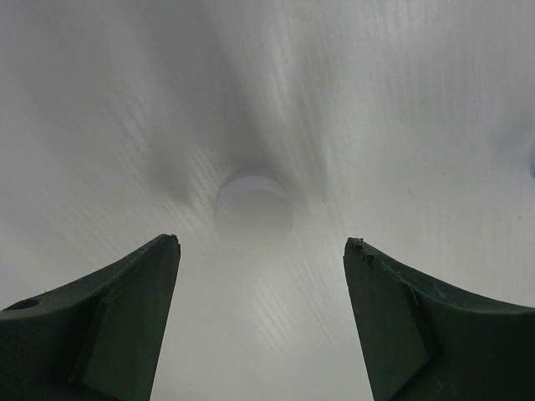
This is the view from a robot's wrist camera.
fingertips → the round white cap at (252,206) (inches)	1.0
